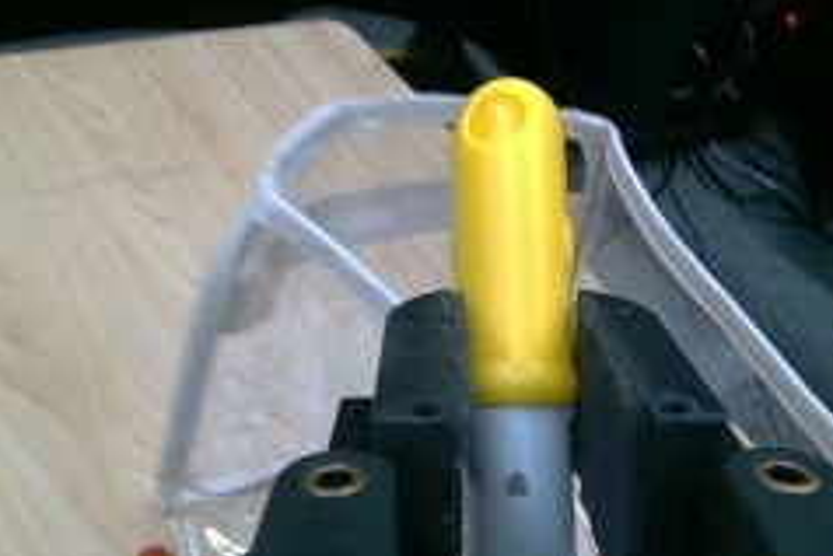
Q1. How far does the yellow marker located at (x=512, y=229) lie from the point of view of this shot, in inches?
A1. Estimated at 4.5 in.

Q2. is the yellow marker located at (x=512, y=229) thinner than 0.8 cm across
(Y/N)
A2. N

